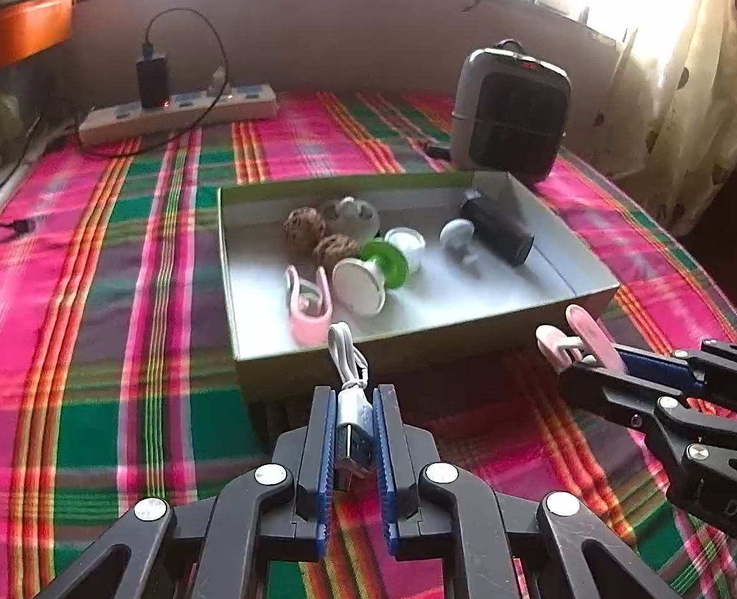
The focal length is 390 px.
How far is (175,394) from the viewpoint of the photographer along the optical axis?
0.173m

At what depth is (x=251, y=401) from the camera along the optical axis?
172 millimetres

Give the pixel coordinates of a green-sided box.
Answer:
(415,363)

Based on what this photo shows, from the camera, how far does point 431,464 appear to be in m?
0.081

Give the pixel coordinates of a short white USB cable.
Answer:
(347,348)

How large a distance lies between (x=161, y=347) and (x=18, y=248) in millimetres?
189

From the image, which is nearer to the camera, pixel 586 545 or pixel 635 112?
pixel 586 545

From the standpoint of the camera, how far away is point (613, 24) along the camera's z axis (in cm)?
55.2

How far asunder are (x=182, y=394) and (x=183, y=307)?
0.059m

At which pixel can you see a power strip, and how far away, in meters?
(180, 115), 0.388 meters

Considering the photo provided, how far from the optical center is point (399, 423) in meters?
0.099

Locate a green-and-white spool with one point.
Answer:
(372, 271)

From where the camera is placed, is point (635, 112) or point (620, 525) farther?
point (635, 112)

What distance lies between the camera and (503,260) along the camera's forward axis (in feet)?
0.918

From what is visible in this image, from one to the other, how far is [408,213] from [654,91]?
719mm

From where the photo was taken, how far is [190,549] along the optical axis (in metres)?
0.061

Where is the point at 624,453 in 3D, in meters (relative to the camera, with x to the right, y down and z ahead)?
(0.147, 0.088, 0.177)

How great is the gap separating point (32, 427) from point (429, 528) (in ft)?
0.658

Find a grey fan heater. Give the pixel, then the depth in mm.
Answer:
(511,113), 323 mm

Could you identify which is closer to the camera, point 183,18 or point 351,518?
point 351,518

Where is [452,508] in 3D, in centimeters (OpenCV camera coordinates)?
(1.7, 4.2, 7.0)

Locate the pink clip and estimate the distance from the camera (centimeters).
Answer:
[584,333], 13.8 centimeters

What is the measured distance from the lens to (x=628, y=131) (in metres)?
0.656
